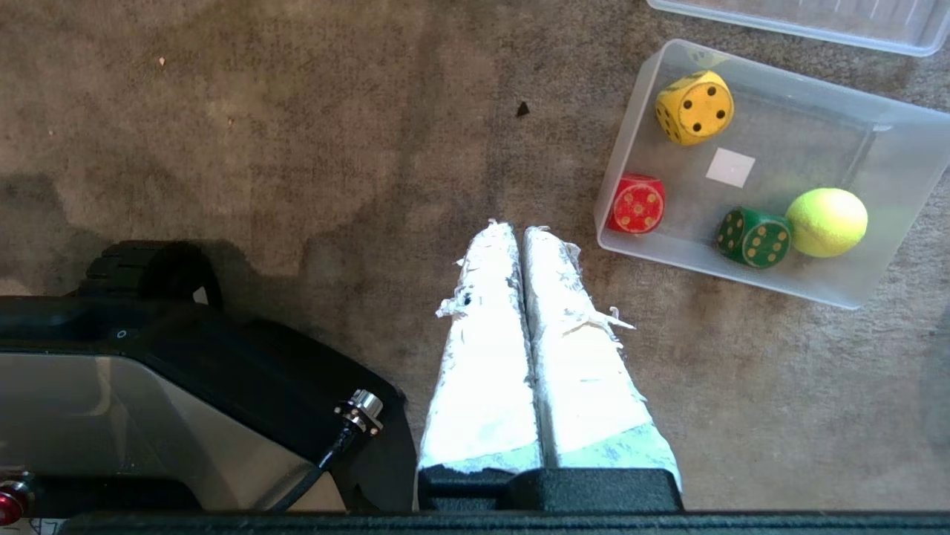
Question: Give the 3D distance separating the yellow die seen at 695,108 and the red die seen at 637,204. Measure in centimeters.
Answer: About 9.2 cm.

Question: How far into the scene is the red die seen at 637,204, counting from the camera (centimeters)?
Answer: The depth is 43.6 cm.

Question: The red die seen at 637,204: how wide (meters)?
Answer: Approximately 0.048 m.

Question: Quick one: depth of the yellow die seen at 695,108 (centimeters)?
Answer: Close to 40.5 cm.

